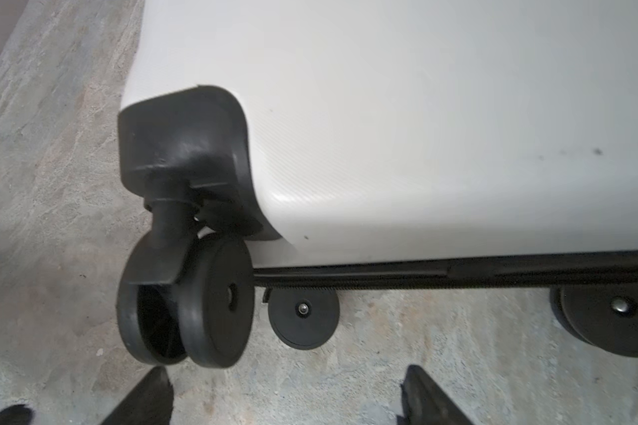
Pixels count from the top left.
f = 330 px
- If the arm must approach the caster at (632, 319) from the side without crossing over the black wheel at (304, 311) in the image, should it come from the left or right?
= right
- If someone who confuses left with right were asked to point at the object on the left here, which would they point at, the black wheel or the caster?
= the caster
